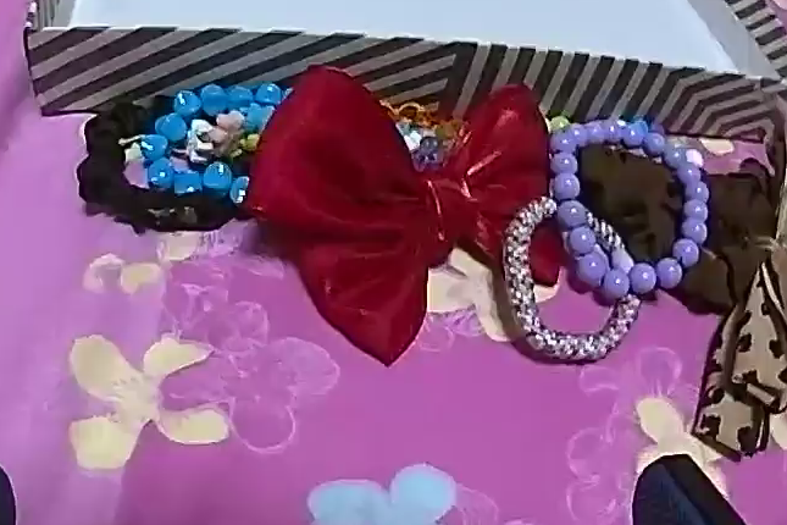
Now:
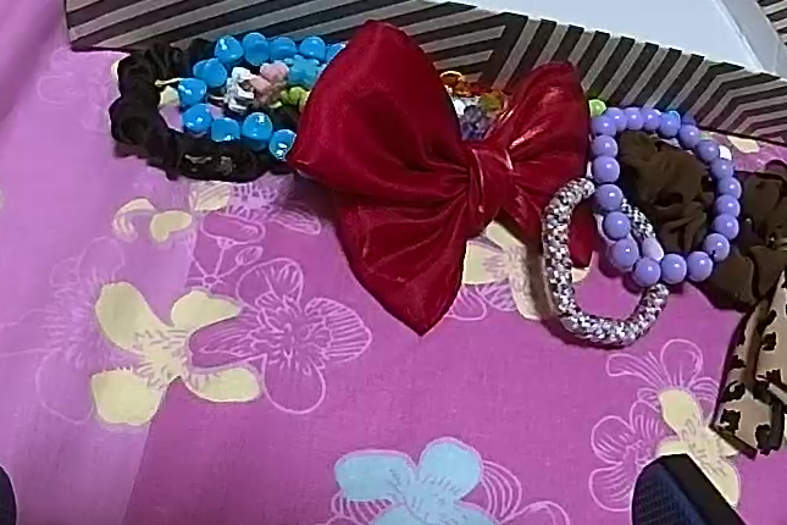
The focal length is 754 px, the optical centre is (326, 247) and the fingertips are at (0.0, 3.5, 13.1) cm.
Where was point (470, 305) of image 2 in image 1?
[436, 333]
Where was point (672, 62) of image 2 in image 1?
[632, 72]
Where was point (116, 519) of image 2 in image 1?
out of view
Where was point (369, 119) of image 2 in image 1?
[318, 160]
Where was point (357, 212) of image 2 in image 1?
[316, 251]
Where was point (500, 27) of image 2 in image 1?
[452, 56]
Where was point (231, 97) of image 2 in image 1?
[191, 149]
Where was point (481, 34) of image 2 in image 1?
[434, 65]
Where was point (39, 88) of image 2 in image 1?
[12, 154]
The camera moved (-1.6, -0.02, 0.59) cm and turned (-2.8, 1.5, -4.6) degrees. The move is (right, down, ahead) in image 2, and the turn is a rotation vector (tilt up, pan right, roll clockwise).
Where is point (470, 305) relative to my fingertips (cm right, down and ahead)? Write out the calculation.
Same point in image 1: (436, 333)
Lens distortion: small
Without the rotation = (436, 333) rotated by (2.8, -1.5, 4.6) degrees = (410, 303)
Shift in x = 410 − 470 = -60 px
Pixels from centre = 410 − 326 = 84 px
Depth = (focal length × move right − pixels from centre × move ahead) / shift = (754 × (-1.6) − 84 × 0.59) / (-60) = (-1206.4 − 49.56) / (-60) = -1255.96 / (-60) = 20.9 cm
Right of the camera = (x − centre x) × depth / focal length = (470 − 326) × 20.9 / 754 = 4.0 cm
Down from the camera = (y − centre y) × depth / focal length = (305 − 247) × 20.9 / 754 = 1.6 cm
From the fingertips = (right, down, depth) − fingertips = (4.0, 1.6, 20.9) − (0.0, 3.5, 13.1) = (4.0, -1.9, 7.8) cm
Between the fingers? no
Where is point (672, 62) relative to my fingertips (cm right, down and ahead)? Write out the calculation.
Same point in image 1: (632, 72)
Lens distortion: too large to triangulate
Depth by eye ≈ 26.0 cm
Right of the camera ≈ 13.2 cm
Down from the camera ≈ -7.1 cm
From the fingertips = (right, down, depth) − fingertips = (13.2, -7.1, 26.0) − (0.0, 3.5, 13.1) = (13.2, -10.6, 12.9) cm
Between the fingers? no
